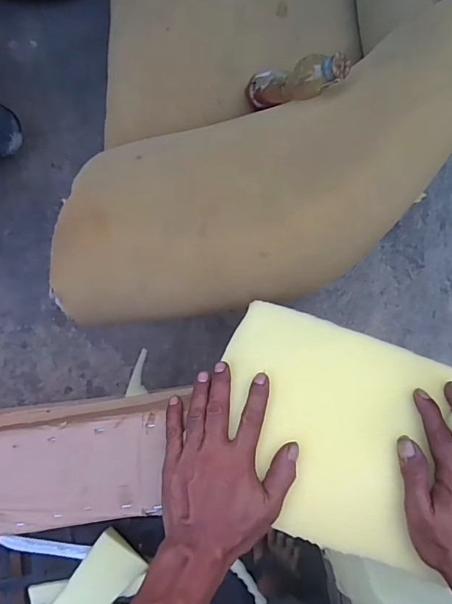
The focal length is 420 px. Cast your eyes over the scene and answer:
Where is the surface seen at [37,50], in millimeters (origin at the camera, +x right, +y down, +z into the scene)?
(-596, -796, 1337)

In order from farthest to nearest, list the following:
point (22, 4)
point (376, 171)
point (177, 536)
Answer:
point (22, 4), point (376, 171), point (177, 536)

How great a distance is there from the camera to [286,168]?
21.69 inches

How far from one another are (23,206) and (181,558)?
1.206m

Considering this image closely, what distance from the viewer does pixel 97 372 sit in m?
1.173

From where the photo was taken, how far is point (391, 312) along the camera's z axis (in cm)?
119.3

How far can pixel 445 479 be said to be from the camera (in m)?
0.386

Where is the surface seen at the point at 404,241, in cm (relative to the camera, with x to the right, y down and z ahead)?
(50.7, -17.2, 119.8)

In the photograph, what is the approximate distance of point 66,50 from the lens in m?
1.354

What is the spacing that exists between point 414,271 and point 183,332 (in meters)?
0.668

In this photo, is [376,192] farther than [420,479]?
Yes

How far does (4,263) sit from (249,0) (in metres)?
0.958

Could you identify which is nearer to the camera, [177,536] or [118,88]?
[177,536]

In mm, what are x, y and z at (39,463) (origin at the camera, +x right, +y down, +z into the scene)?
(-201, 173, 457)

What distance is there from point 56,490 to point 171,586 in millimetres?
178

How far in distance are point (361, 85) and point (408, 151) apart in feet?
0.433

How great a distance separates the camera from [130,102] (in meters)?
0.838

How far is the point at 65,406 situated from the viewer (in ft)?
3.334

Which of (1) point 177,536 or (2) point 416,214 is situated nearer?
(1) point 177,536

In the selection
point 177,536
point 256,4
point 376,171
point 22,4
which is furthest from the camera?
point 22,4

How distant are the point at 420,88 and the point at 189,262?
39.3 centimetres

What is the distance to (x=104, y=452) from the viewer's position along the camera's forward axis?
1.466ft

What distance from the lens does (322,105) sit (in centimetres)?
64.8
